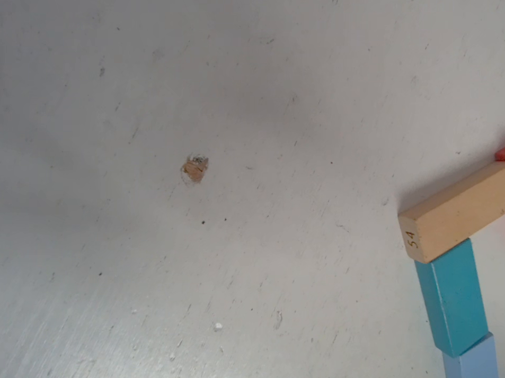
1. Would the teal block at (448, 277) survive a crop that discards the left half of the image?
Yes
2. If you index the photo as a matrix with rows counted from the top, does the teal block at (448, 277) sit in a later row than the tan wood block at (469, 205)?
Yes
